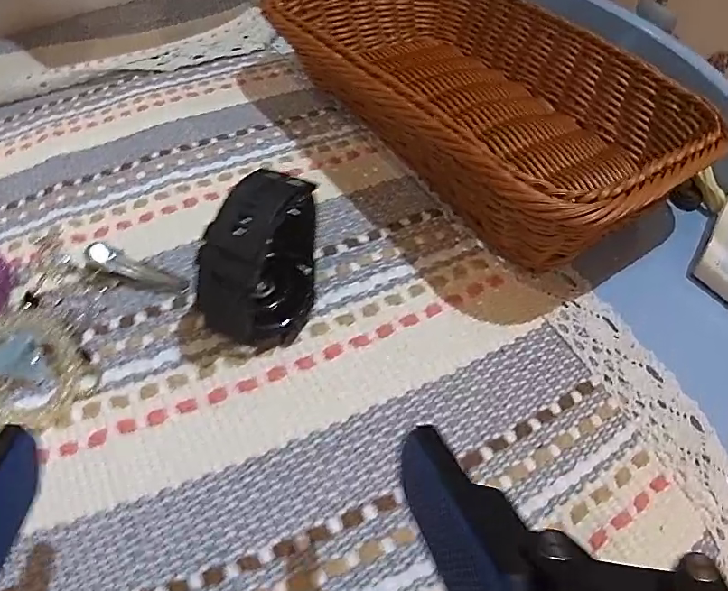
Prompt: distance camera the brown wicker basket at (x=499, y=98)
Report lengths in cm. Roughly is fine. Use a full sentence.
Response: The brown wicker basket at (x=499, y=98) is at a depth of 35 cm.

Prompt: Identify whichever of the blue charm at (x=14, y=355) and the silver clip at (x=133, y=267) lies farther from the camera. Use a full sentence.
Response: In this photo, of the blue charm at (x=14, y=355) and the silver clip at (x=133, y=267), the more distant one is the silver clip.

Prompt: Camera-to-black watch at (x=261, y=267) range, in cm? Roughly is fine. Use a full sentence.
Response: The scene depth at the black watch at (x=261, y=267) is 20 cm.

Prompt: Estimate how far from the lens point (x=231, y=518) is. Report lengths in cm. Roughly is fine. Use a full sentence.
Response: From the lens, point (x=231, y=518) is about 18 cm away.

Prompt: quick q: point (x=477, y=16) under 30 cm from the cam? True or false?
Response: false

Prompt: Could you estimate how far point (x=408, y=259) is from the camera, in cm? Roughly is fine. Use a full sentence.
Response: The camera sees point (x=408, y=259) at a depth of 27 cm.

